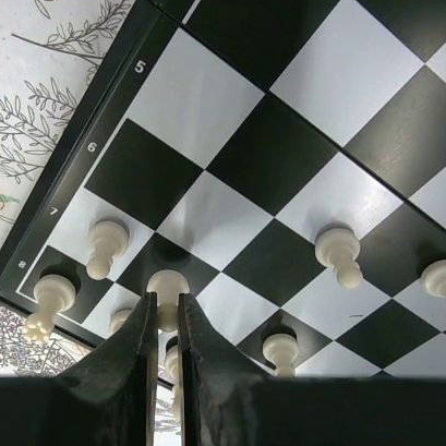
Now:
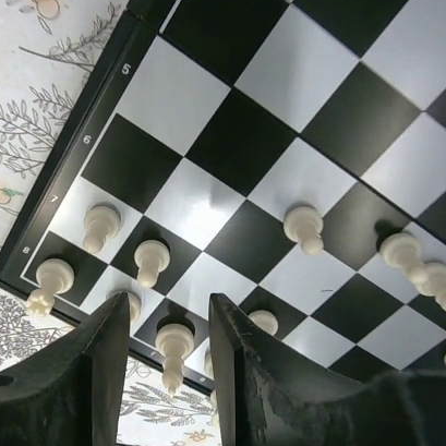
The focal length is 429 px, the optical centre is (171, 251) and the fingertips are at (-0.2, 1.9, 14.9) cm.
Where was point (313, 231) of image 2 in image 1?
[350, 256]
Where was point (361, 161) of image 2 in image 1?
[411, 181]
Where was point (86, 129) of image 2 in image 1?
[91, 134]
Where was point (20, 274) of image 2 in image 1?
[15, 288]
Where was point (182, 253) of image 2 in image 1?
[197, 273]
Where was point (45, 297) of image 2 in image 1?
[43, 324]
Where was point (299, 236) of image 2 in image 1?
[333, 262]
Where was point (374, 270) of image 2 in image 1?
[411, 297]
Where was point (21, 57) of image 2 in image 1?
[13, 45]
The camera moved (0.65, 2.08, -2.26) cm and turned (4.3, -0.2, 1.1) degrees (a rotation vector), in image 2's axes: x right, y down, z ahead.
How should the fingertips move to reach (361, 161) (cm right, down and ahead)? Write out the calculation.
Same point in image 1: (411, 181)
Lens distortion: small
With the camera's turn undone = (411, 181) rotated by (-4.3, 0.2, -1.1) degrees = (410, 209)
Disparity in x = 410 - 361 = 49 px
Pixels from centre = 410 - 171 = 239 px
Depth = (focal length × move right - pixels from centre × move ahead) / disparity = (429 × 0.65 - 239 × (-2.26)) / 49 = (278.85 - (-540.14)) / 49 = 818.99 / 49 = 16.7 cm
Right of the camera = (x - centre x) × depth / focal length = (361 - 171) × 16.7 / 429 = 7.4 cm
Down from the camera = (y - centre y) × depth / focal length = (161 - 251) × 16.7 / 429 = -3.5 cm
Offset = (right, down, depth) - fingertips = (7.4, -3.5, 16.7) - (-0.2, 1.9, 14.9) = (7.6, -5.4, 1.8) cm
Would closing now pinch that exact spot? no
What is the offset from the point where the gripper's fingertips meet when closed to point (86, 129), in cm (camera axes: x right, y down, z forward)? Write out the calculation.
Same point in image 1: (91, 134)
Lens distortion: small
With the camera's turn undone = (91, 134) rotated by (-4.3, 0.2, -1.1) degrees = (92, 170)
Disparity in y = 170 - 129 = 41 px
Pixels from centre = 170 - 251 = -81 px
Depth = (focal length × move down - pixels from centre × move ahead) / disparity = (429 × 2.08 - (-81) × (-2.26)) / 41 = (892.32 - 183.06) / 41 = 709.26 / 41 = 17.3 cm
Right of the camera = (x - centre x) × depth / focal length = (86 - 171) × 17.3 / 429 = -3.4 cm
Down from the camera = (y - centre y) × depth / focal length = (129 - 251) × 17.3 / 429 = -4.9 cm
Offset = (right, down, depth) - fingertips = (-3.4, -4.9, 17.3) - (-0.2, 1.9, 14.9) = (-3.2, -6.8, 2.4) cm
Would closing now pinch that exact spot? no
